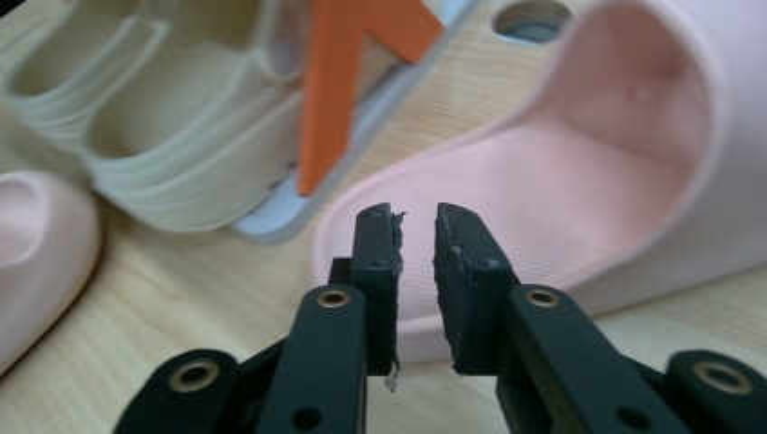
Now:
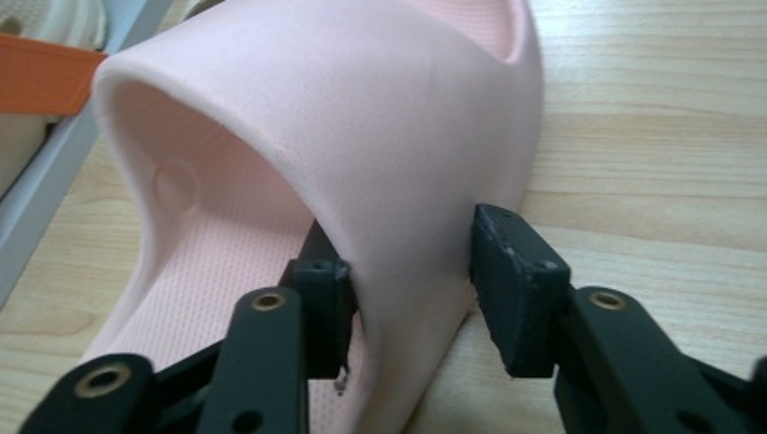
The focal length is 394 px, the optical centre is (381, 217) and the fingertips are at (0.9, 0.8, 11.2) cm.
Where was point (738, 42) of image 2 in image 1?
out of view
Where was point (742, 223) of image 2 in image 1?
out of view
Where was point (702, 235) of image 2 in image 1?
out of view
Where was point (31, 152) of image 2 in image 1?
[376, 81]
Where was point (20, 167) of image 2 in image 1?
[368, 88]
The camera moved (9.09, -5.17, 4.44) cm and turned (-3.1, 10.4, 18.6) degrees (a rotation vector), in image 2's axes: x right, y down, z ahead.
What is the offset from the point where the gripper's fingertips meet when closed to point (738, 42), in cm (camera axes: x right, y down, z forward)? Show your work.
Match in image 1: out of view, so can't triangulate
Depth ≈ 14.5 cm
Right of the camera = (x - centre x) * depth / focal length = (738 - 381) * 14.5 / 394 = 13.1 cm
Down from the camera = (y - centre y) * depth / focal length = (42 - 217) * 14.5 / 394 = -6.4 cm
Offset = (right, down, depth) - fingertips = (13.1, -6.4, 14.5) - (0.9, 0.8, 11.2) = (12.2, -7.2, 3.3) cm
Between the fingers? no
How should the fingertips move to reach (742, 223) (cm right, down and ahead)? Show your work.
Match in image 1: out of view, so can't triangulate
Depth ≈ 12.2 cm
Right of the camera = (x - centre x) * depth / focal length = (742 - 381) * 12.2 / 394 = 11.2 cm
Down from the camera = (y - centre y) * depth / focal length = (223 - 217) * 12.2 / 394 = 0.2 cm
Offset = (right, down, depth) - fingertips = (11.2, 0.2, 12.2) - (0.9, 0.8, 11.2) = (10.3, -0.6, 1.0) cm
Between the fingers? no
